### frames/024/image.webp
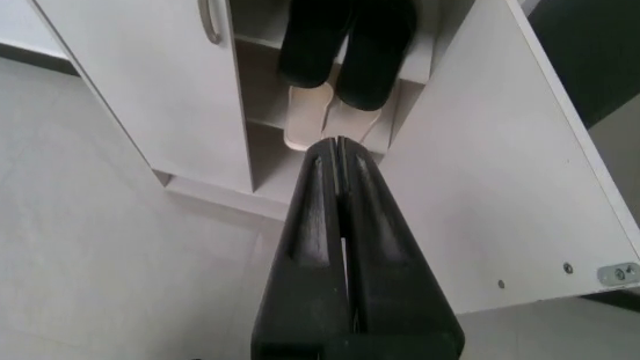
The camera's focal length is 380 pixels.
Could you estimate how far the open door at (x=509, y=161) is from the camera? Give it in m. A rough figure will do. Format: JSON {"answer_m": 0.36}
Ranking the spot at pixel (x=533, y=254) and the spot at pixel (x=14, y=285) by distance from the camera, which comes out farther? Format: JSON {"answer": "spot at pixel (x=14, y=285)"}
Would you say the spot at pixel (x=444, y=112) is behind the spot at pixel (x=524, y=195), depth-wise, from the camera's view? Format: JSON {"answer": true}
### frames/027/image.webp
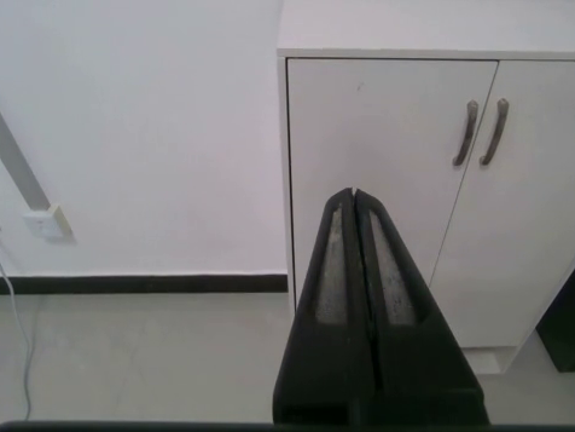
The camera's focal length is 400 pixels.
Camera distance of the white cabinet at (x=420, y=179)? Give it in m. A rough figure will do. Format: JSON {"answer_m": 0.49}
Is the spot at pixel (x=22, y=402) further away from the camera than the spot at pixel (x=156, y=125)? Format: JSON {"answer": true}
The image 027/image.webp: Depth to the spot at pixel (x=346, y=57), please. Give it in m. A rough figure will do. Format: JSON {"answer_m": 0.39}
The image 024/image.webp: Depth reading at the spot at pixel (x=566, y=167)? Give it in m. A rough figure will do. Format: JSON {"answer_m": 0.29}
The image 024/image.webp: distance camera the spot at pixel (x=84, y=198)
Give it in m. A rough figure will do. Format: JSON {"answer_m": 0.96}
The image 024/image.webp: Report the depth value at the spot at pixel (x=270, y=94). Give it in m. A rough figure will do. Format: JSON {"answer_m": 0.73}
